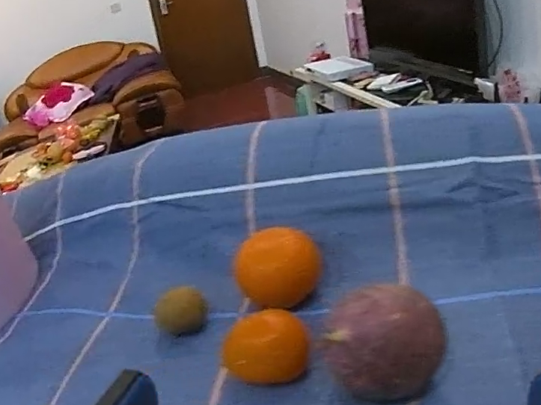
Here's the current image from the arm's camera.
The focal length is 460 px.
**How wide is the small orange at column 263, row 349 where the fingers would close on it?**
3.9 centimetres

**Teleop here, how wide is the purple-brown fruit at column 384, row 332 so I can set the jaws?**
4.8 centimetres

**The purple-brown fruit at column 384, row 332 is how far from the camera?**
16.7 centimetres

